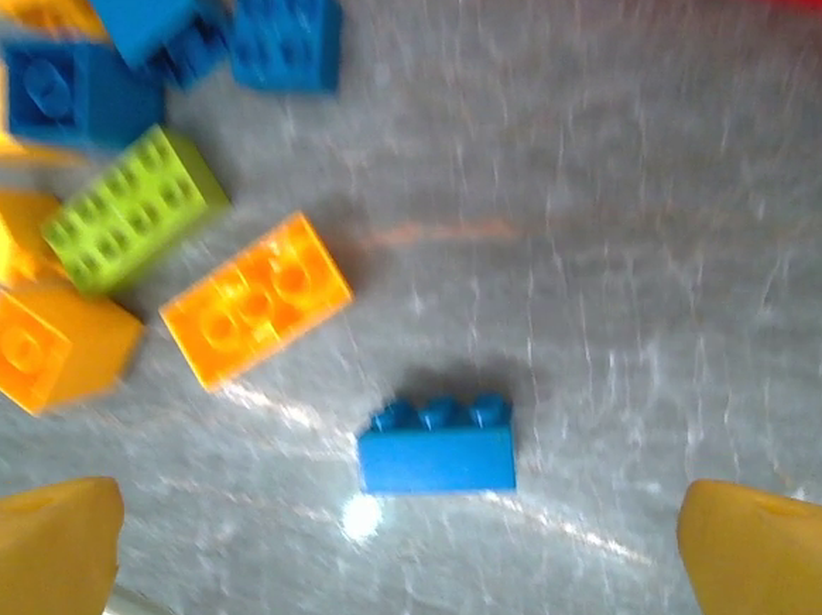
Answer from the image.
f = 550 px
Hey, in this wrist-cam shot, is the blue brick at column 74, row 95 down or up from the blue lego at column 444, row 447?
[A] down
[B] up
Answer:
[B] up
is the robot's hand on the left or right of the blue lego at column 444, row 447 in this shot?
[A] left
[B] right
Answer:
[A] left
Seen in this image, does the orange-yellow lego at column 280, row 288 lie right or left of the gripper?
[A] right
[B] left
Answer:
[B] left
Relative to where the blue brick at column 74, row 95 is in the frame, is the orange-yellow lego at column 280, row 288 up or down?
[A] down
[B] up
Answer:
[A] down
Which direction, right or left, would a robot push the blue brick at column 74, row 95 to get it to the orange-yellow lego at column 280, row 288?
[A] left
[B] right
Answer:
[B] right
Would advancing the gripper 5 cm along its pointing direction carry the fingertips beyond the point level with the orange-yellow lego at column 280, row 288?
[A] No
[B] Yes
Answer:
[A] No
